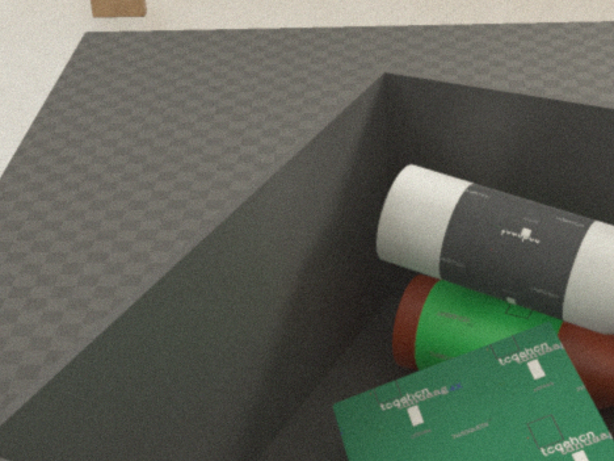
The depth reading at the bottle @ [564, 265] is 71.3 cm.
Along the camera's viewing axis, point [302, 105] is 116.5 cm out.
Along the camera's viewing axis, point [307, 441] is 76.2 cm out.
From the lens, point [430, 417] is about 70.6 cm away.
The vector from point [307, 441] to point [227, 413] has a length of 7.7 cm.
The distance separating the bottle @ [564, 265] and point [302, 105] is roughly 49.3 cm.
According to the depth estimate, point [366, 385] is 80.5 cm from the camera.
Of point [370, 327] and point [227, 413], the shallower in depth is point [227, 413].
